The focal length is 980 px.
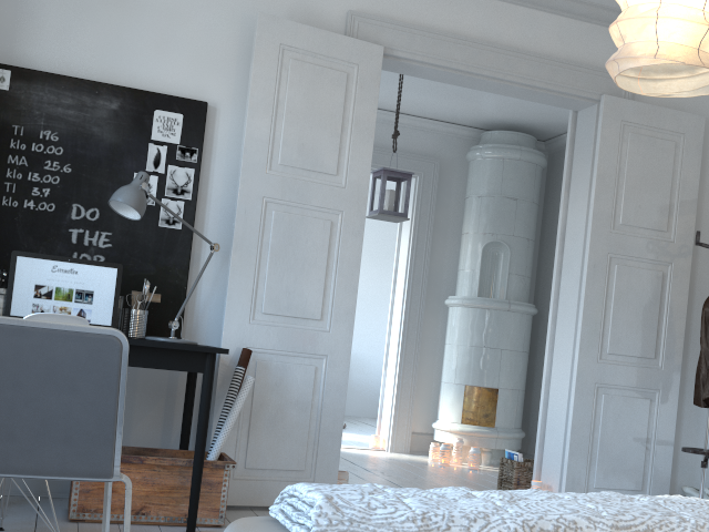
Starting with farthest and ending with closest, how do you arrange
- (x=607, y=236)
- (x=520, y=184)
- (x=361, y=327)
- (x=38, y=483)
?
(x=361, y=327), (x=520, y=184), (x=607, y=236), (x=38, y=483)

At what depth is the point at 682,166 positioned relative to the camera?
5.48m

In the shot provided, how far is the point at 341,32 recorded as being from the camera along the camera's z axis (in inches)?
199

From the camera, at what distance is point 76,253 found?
4584 mm

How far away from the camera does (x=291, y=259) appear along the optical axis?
4784mm

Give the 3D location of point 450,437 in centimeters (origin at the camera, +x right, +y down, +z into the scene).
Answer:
(77, 138, 783)

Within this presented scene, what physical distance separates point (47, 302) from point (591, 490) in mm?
2964

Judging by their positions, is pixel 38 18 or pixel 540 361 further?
pixel 540 361

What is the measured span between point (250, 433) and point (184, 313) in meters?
0.66

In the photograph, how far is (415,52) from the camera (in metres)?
5.12

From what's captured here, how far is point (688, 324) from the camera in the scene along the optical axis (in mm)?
5540

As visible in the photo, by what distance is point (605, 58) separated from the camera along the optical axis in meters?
5.47

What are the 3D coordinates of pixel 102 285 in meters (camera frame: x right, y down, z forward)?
(-1.07, 0.09, 4.29)

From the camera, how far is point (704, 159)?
5625mm

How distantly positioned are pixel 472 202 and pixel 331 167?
3.40 metres

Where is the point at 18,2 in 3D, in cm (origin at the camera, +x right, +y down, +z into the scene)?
(-151, -118, 464)

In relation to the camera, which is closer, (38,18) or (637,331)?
(38,18)

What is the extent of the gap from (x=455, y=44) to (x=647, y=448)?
2.44m

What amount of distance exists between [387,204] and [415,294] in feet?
6.17

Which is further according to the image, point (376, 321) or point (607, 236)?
point (376, 321)

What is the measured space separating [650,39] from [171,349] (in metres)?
2.33

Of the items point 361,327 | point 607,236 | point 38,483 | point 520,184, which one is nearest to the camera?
point 38,483

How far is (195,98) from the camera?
483 cm
